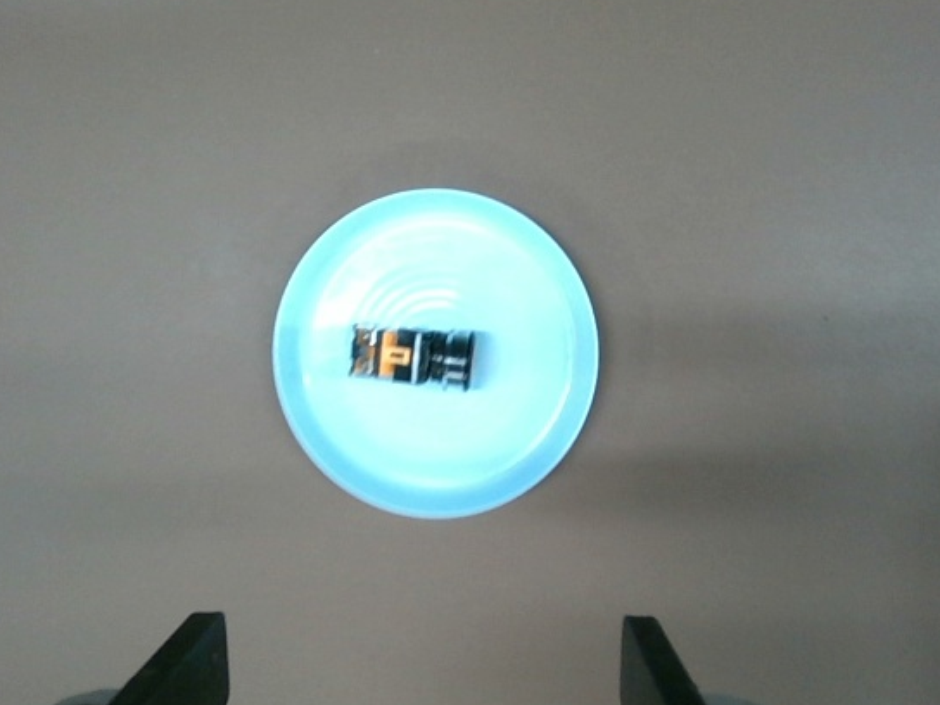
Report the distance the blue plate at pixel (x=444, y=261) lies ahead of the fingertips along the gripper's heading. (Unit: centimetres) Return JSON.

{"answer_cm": 23.0}

